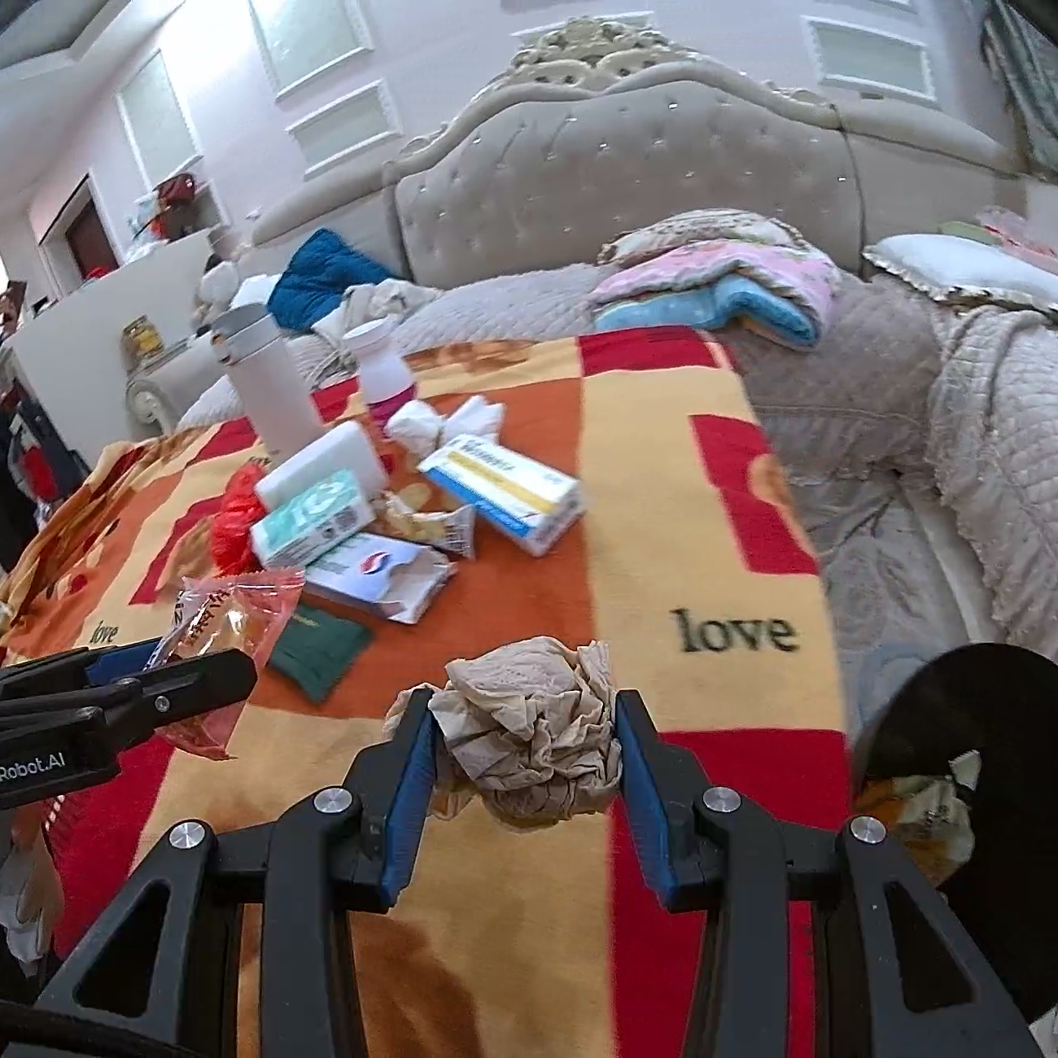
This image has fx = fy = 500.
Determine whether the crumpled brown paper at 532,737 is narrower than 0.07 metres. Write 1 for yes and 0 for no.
1
